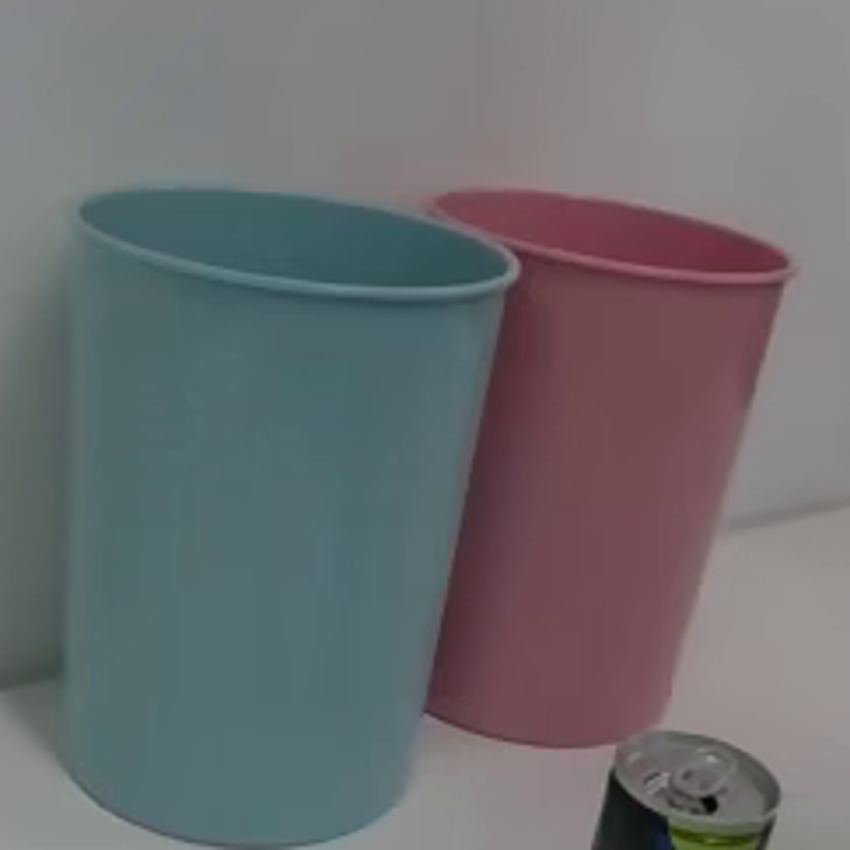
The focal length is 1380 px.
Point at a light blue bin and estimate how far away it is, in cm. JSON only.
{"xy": [267, 456], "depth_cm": 44.5}
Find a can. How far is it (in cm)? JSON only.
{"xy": [680, 844], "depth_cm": 39.3}
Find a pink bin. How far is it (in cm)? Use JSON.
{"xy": [620, 386], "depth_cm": 54.4}
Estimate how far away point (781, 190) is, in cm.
77.8
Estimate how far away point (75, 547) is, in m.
0.496
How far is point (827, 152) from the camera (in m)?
0.790
